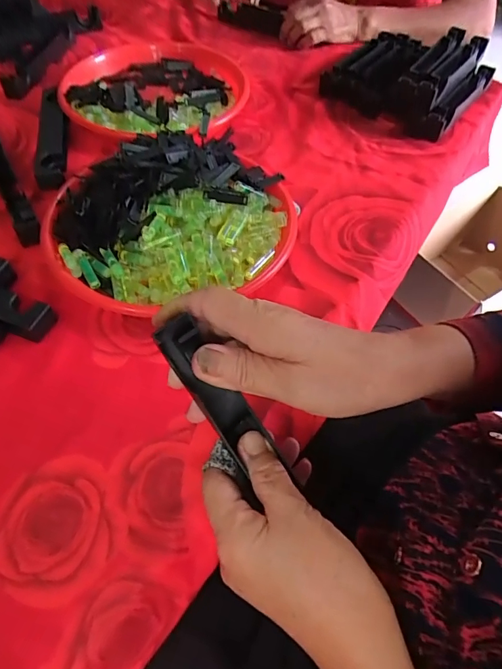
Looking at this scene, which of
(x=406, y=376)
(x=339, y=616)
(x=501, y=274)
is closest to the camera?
(x=339, y=616)

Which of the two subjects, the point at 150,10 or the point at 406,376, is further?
the point at 150,10

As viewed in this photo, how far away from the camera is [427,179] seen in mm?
555

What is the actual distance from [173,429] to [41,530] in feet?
0.378

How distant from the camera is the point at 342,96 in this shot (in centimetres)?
65.4

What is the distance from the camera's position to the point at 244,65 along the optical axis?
0.704 metres

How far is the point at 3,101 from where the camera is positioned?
2.027 feet

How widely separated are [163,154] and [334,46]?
1.589 feet

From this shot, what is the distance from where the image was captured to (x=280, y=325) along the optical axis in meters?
0.236

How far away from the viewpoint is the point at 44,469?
0.339m

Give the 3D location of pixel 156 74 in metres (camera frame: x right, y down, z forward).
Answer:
(-0.139, -0.379, 0.648)

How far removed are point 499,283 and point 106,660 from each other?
125.7 cm

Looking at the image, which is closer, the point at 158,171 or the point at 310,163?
the point at 158,171

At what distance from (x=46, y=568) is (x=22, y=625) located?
3.4 cm

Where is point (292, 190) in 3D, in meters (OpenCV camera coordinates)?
(0.051, -0.175, 0.540)

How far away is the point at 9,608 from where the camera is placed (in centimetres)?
29.1

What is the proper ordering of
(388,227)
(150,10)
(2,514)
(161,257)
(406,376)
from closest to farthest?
(406,376), (2,514), (161,257), (388,227), (150,10)

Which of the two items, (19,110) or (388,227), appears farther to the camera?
(19,110)

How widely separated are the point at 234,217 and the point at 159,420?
21.9 centimetres

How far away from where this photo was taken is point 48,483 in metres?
0.333

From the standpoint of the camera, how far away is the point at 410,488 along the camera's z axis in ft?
1.098

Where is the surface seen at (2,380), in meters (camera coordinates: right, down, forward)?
(-0.214, 0.039, 0.382)

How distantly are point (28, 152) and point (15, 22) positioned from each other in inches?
11.45
